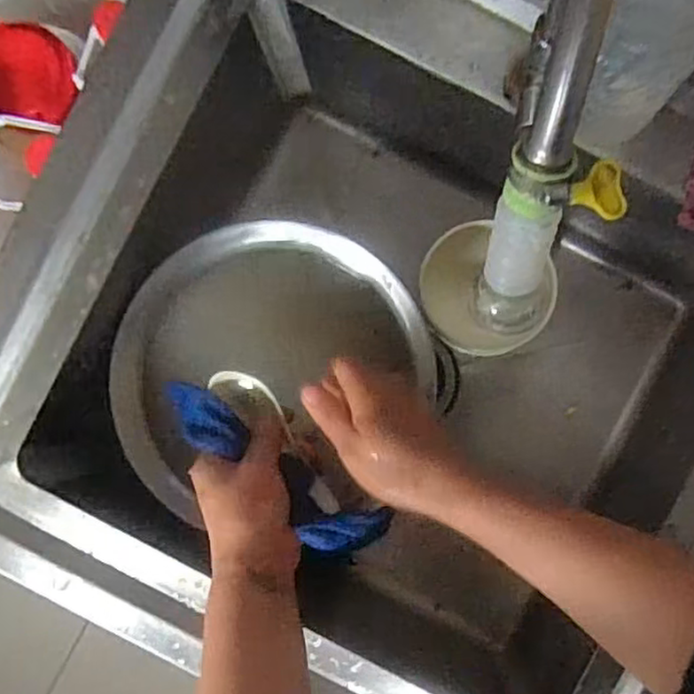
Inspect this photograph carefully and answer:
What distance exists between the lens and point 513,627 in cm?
62.7

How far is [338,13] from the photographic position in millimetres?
537

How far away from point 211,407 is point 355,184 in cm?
33.7

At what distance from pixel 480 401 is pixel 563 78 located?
1.560 feet

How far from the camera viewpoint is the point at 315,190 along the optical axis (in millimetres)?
744

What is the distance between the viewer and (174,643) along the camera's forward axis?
0.507 metres

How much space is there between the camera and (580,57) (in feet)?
0.866

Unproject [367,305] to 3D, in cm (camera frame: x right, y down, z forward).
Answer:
(2.1, -3.5, 63.3)

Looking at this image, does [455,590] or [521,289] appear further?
[455,590]

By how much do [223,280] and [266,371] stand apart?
89 mm

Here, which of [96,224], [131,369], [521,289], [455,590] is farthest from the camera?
[455,590]

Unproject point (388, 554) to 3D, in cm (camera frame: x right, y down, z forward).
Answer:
(4.4, 21.4, 68.6)

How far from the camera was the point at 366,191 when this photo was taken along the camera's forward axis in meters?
0.744

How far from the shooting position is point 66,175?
0.538 m

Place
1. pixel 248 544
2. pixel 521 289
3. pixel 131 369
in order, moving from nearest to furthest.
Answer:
1. pixel 521 289
2. pixel 248 544
3. pixel 131 369

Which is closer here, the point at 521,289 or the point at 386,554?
the point at 521,289

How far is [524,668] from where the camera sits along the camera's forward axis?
61.6 centimetres

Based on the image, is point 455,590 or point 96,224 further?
point 455,590

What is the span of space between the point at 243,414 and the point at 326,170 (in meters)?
0.330

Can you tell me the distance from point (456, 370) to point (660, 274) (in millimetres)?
219

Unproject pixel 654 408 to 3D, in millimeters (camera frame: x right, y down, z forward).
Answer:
(308, 62, 662)

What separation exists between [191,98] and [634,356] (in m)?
0.464

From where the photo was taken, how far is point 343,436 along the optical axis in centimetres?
45.8
